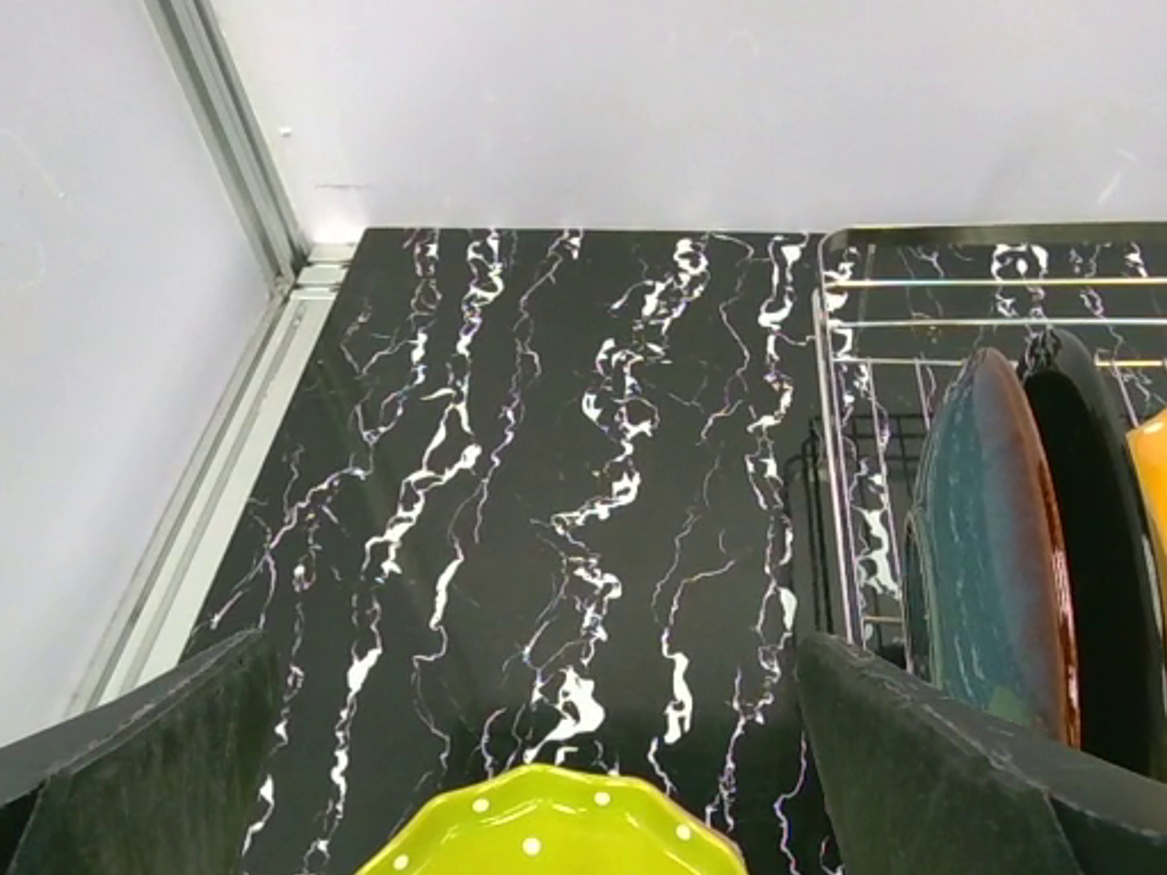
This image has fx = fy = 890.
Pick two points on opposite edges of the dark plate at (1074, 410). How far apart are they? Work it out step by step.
Actual size: about 2.2 cm
Opposite edges: (1068, 564), (1149, 550)
Size in pixels = sqrt((1149 - 1068)^2 + (564 - 550)^2) = 82 px
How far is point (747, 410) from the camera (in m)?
0.587
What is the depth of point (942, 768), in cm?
9.8
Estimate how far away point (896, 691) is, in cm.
11.3
